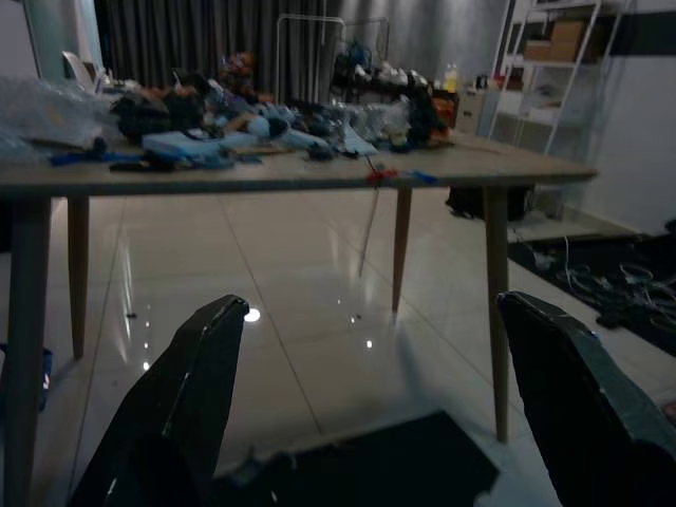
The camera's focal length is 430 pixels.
Distance between pixel (x=225, y=165) and pixel (x=7, y=382) please
A) 48.2 centimeters
B) 27.1 centimeters
C) 15.3 centimeters
D) 85.4 centimeters
=> A)
Please report the distance between the lens and pixel (x=176, y=350).
A) 17.2 centimeters
B) 25.1 centimeters
C) 11.8 centimeters
D) 8.1 centimeters
=> D)
dist pixel (x=176, y=350) to pixel (x=33, y=282)?
A) 105.7 centimeters
B) 157.9 centimeters
C) 235.9 centimeters
D) 70.7 centimeters
=> D)
Between pixel (x=613, y=425) and pixel (x=60, y=479), what's the distance?
A) 72.6 centimeters
B) 111.9 centimeters
C) 172.4 centimeters
D) 47.1 centimeters
=> B)
Which one is less deep in the scene, pixel (x=33, y=282) or pixel (x=613, y=425)?
A) pixel (x=33, y=282)
B) pixel (x=613, y=425)
=> B)
Pixel (x=225, y=165) — depth?
A) 97.7 centimeters
B) 68.7 centimeters
C) 138.9 centimeters
=> B)
